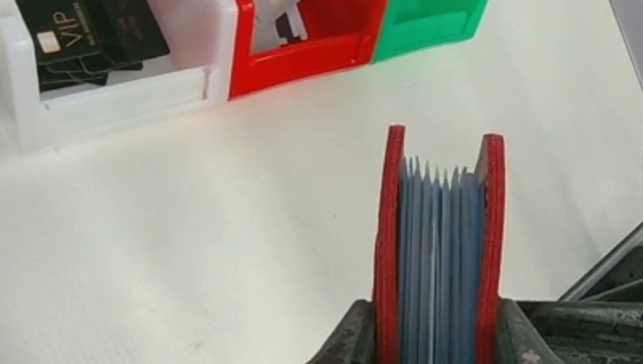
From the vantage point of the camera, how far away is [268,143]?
491mm

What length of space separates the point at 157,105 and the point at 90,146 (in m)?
0.045

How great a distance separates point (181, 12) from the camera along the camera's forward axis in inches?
16.97

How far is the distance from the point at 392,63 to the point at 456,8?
0.073 metres

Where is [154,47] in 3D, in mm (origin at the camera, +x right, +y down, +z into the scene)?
(-98, -81, 449)

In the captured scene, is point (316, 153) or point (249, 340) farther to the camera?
point (316, 153)

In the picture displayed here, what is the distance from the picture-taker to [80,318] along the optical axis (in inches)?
15.99

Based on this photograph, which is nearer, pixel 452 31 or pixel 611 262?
pixel 452 31

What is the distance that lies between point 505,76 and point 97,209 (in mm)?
390

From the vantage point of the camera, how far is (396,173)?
135 mm

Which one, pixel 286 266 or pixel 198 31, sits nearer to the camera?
pixel 198 31

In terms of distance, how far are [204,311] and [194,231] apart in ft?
0.164

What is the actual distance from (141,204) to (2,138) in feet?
0.259

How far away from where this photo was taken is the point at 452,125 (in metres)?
0.592

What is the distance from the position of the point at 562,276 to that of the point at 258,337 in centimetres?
32.4

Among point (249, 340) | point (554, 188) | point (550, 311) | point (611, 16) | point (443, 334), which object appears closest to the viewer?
point (443, 334)

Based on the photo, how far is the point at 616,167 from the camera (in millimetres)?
722

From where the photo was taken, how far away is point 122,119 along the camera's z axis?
1.360 feet

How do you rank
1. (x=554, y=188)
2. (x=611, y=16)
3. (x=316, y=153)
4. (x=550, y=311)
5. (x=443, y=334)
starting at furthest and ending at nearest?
(x=611, y=16) > (x=554, y=188) > (x=316, y=153) > (x=550, y=311) > (x=443, y=334)

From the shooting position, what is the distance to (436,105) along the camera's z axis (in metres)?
0.586

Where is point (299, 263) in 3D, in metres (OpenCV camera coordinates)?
(-0.014, 0.057, 0.485)

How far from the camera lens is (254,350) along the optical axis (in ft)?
1.493

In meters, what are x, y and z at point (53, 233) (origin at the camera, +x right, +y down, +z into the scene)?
(-0.143, 0.029, 0.407)
